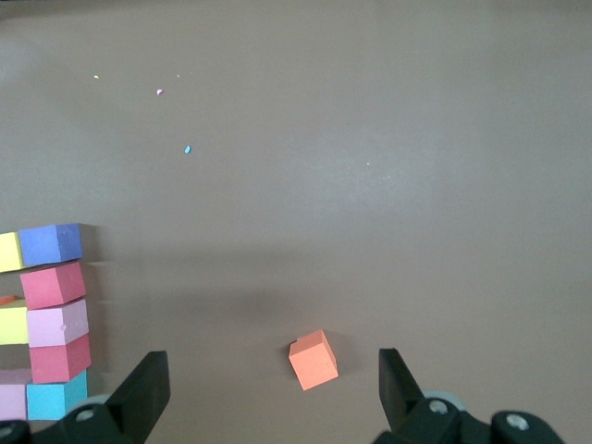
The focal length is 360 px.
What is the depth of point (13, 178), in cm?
62.1
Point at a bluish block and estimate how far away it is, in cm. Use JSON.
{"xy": [52, 244], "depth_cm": 56.2}
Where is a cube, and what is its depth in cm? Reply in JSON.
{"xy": [313, 361], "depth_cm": 55.6}
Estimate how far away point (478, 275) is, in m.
0.601
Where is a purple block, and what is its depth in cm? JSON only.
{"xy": [56, 326], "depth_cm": 56.3}
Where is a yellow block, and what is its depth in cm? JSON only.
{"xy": [13, 312], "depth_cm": 57.1}
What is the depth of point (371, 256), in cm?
60.6
